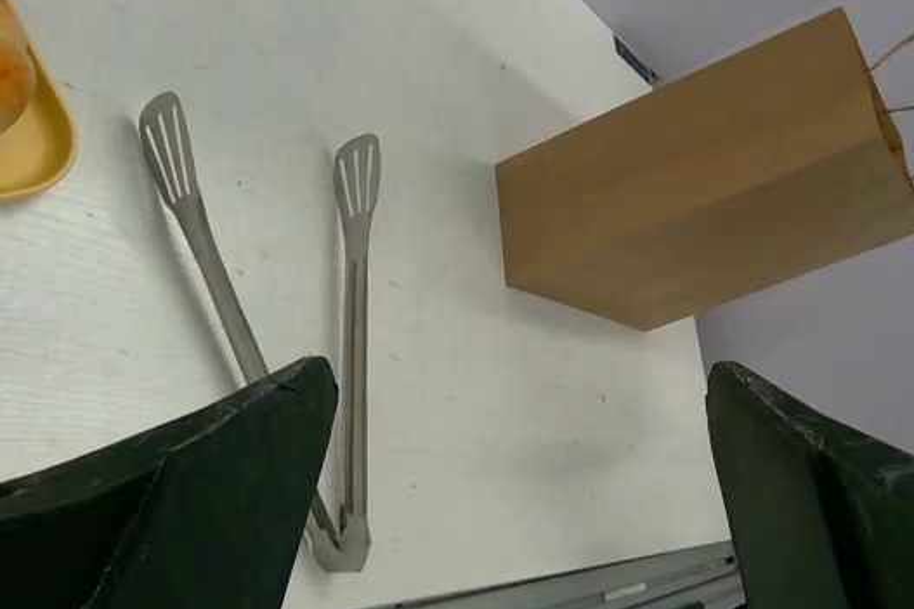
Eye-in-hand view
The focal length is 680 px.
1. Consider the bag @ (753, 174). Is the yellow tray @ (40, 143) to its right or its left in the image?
Left
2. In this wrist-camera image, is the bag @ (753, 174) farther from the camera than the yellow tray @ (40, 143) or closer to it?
Farther
